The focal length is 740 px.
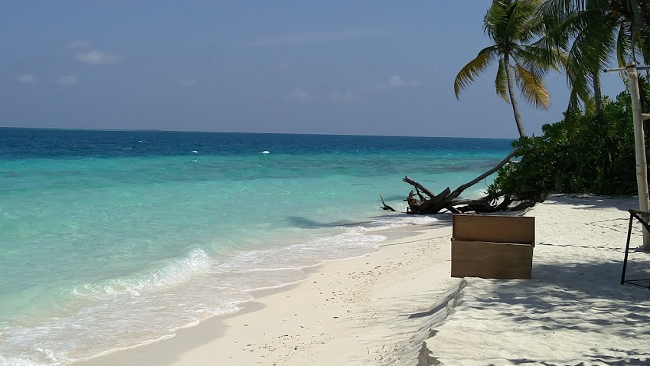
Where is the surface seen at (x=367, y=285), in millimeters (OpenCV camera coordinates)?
(518, 1270, 9336)

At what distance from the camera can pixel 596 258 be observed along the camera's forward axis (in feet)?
30.4

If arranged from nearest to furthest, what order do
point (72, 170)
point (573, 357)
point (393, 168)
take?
point (573, 357), point (72, 170), point (393, 168)

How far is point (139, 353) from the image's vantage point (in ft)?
22.6

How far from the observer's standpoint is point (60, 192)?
2439cm

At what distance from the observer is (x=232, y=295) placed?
9432 millimetres

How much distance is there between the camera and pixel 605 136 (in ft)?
57.0

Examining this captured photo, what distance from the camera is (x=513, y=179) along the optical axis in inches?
732

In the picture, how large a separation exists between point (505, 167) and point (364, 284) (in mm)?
10984

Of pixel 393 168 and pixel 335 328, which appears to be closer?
pixel 335 328

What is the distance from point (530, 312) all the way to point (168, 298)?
472 cm

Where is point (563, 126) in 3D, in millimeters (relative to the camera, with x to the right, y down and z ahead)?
(5678, -1367, 18195)

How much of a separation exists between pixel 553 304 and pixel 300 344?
2.26m

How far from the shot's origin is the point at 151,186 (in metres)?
27.9

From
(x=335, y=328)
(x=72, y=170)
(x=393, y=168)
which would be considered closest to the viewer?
(x=335, y=328)

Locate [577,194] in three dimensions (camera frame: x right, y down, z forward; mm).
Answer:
(5811, 237, 17661)

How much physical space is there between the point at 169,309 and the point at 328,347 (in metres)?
2.83

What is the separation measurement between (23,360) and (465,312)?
3938mm

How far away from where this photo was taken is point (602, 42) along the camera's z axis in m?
15.6

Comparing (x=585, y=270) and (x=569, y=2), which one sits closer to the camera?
(x=585, y=270)

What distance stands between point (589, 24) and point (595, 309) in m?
10.5

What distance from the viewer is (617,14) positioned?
1565 centimetres

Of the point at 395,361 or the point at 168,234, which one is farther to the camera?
the point at 168,234
